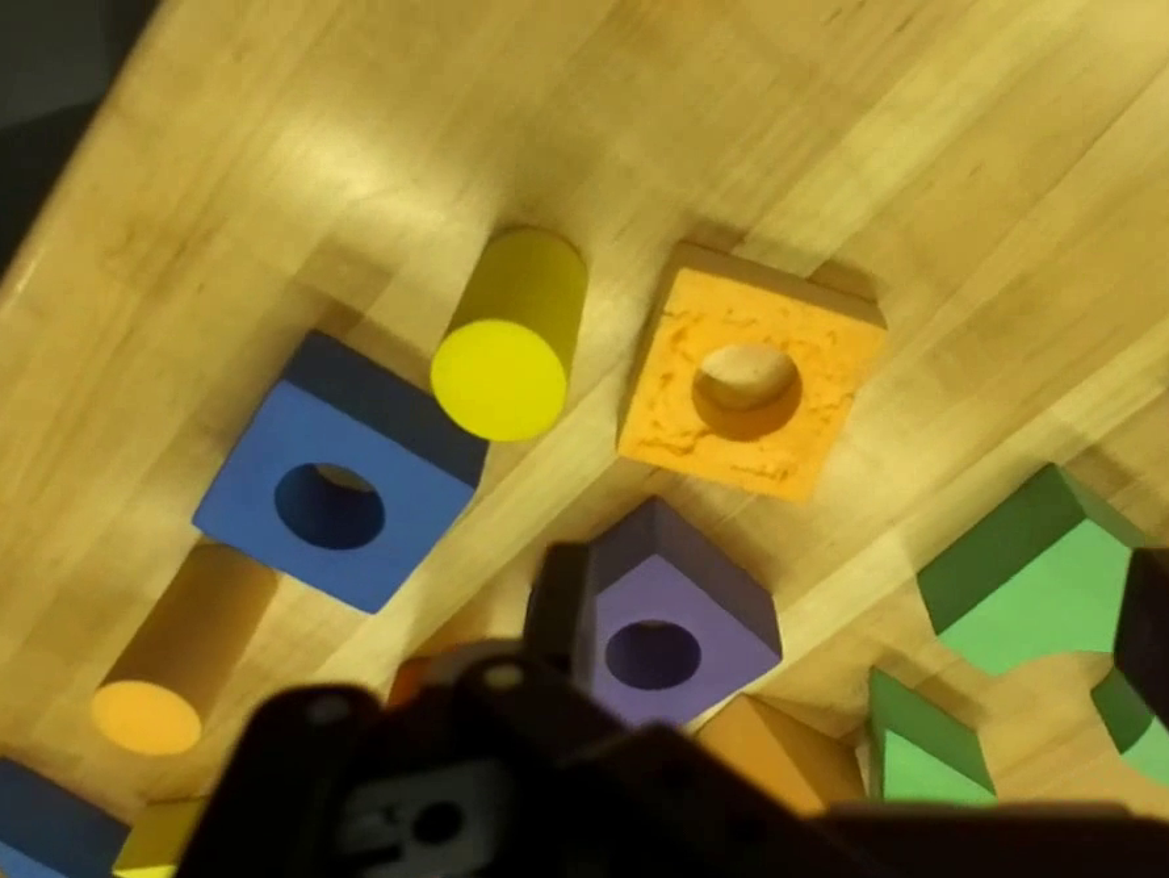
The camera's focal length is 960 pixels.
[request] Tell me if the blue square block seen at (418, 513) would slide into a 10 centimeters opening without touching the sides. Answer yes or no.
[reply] Yes.
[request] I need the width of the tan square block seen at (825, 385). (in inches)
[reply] Around 2.9 inches.
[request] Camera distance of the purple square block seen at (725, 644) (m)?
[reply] Around 0.374 meters.
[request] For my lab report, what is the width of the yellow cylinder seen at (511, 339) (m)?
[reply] Around 0.036 meters.
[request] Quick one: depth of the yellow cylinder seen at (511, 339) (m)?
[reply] Around 0.261 meters.
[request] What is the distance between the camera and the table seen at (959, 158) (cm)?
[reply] Around 30.7 centimeters.
